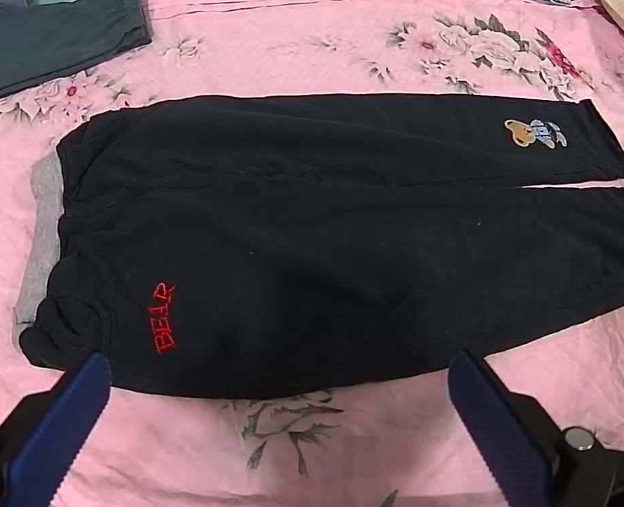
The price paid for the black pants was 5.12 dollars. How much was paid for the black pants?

The black pants cost 5.12 dollars.

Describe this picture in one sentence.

A pair of black pants with a grey waistband and small embroidered designs lies flat on a pink floral sheet, with two gripper fingers at the bottom of the view.

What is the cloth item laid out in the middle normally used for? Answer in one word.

Wearing

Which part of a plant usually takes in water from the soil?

The roots

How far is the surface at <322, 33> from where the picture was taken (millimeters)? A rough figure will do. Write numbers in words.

four hundred seventy-seven millimetres

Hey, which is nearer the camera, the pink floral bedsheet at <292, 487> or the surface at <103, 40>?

the pink floral bedsheet at <292, 487>

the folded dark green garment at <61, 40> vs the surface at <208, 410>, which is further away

the folded dark green garment at <61, 40>

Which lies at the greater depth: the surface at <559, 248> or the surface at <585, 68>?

the surface at <585, 68>

